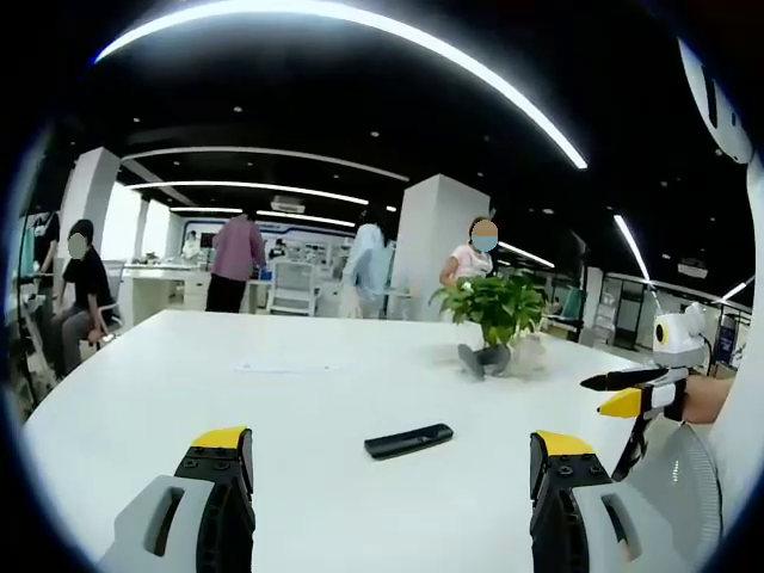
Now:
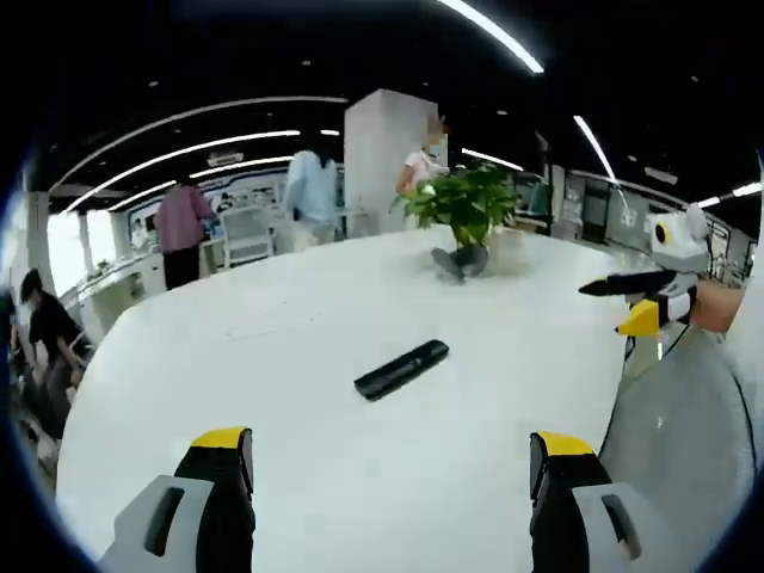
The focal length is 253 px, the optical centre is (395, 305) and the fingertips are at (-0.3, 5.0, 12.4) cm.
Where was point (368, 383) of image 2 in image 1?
[377, 445]
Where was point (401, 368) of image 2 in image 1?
[408, 440]
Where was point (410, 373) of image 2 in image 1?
[415, 445]
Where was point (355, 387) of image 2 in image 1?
[364, 445]
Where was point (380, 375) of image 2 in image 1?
[388, 441]
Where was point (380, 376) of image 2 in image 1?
[388, 442]
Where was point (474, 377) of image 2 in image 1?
[470, 461]
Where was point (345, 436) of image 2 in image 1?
[345, 481]
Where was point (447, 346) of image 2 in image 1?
[452, 431]
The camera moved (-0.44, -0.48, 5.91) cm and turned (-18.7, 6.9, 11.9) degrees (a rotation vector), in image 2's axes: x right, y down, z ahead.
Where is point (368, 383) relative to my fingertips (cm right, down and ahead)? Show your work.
In image 1: (377, 445)
Lens distortion: too large to triangulate
Estimated depth: about 30.6 cm
Right of the camera: about -3.4 cm
Down from the camera: about 9.8 cm
Offset = (right, down, depth) - fingertips = (-3.4, 9.8, 30.6) - (-0.3, 5.0, 12.4) = (-3.1, 4.8, 18.2) cm
Between the fingers? no
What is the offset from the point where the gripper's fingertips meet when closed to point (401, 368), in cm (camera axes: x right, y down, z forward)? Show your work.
In image 1: (408, 440)
Lens distortion: too large to triangulate
Estimated depth: about 33.0 cm
Right of the camera: about 0.8 cm
Down from the camera: about 8.4 cm
Offset = (right, down, depth) - fingertips = (0.8, 8.4, 33.0) - (-0.3, 5.0, 12.4) = (1.1, 3.4, 20.6) cm
Between the fingers? no
